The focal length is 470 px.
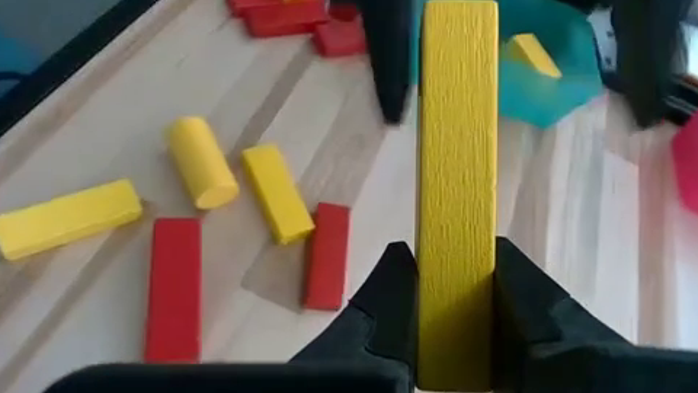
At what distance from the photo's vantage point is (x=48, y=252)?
296mm

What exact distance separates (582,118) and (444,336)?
49.0 centimetres

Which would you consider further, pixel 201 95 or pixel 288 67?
pixel 288 67

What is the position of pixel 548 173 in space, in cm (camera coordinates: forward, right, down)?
(44.3, 19.4, -2.2)

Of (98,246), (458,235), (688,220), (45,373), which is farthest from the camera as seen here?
(688,220)

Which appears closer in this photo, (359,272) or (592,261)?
(359,272)

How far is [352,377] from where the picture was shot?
36 millimetres

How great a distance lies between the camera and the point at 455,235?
0.086 meters

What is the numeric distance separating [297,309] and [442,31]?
10.22 inches

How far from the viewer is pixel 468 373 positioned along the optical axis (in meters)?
0.086

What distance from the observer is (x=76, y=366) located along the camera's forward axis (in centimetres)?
27.1

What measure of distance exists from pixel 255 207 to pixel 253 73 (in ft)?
0.420

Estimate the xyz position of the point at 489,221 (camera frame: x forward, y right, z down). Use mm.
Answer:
(85, 26, 5)

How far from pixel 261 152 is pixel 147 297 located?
0.124 metres

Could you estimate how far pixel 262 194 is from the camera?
1.106 feet

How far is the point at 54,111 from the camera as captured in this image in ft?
1.115

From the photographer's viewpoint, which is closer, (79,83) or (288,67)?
(79,83)

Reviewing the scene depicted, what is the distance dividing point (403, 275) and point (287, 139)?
308 mm

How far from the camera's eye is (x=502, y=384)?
74mm

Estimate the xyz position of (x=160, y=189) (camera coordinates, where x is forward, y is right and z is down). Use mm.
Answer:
(334, -129, -5)

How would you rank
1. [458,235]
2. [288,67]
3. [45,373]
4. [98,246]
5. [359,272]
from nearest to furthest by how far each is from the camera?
[458,235] → [45,373] → [98,246] → [359,272] → [288,67]

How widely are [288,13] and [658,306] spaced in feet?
1.389

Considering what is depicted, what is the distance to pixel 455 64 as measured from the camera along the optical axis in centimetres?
8.6
